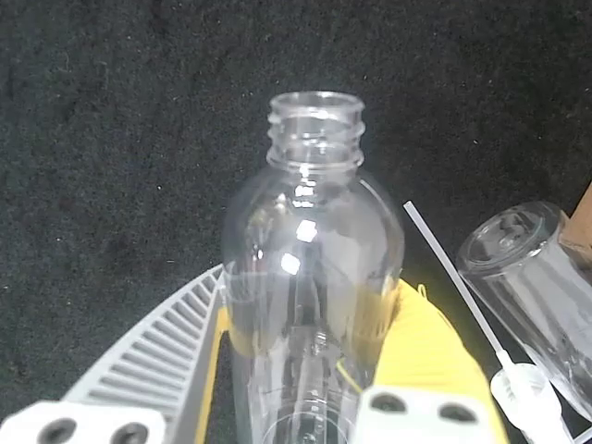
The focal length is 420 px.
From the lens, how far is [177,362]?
95 mm

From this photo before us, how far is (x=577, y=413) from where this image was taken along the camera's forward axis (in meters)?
0.189

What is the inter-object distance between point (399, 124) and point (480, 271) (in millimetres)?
65

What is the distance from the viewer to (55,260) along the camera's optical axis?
7.03 inches

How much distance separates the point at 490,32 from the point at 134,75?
0.141 metres

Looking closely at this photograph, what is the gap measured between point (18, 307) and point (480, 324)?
7.86 inches

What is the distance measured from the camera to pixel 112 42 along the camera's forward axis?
0.543ft

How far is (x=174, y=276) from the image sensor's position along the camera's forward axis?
0.179 m

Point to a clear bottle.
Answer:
(310, 213)

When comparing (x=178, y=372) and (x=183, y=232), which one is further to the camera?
(x=183, y=232)

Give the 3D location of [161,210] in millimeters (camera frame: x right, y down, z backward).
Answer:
(-51, -3, -175)

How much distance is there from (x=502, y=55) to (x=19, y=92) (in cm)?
19.2

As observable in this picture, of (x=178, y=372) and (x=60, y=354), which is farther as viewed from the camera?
(x=60, y=354)

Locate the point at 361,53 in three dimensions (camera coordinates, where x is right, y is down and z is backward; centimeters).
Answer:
(3.0, -6.4, -16.6)

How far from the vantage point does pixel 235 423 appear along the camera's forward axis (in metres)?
0.188

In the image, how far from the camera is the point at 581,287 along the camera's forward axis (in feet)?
0.464

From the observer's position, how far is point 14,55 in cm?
16.6
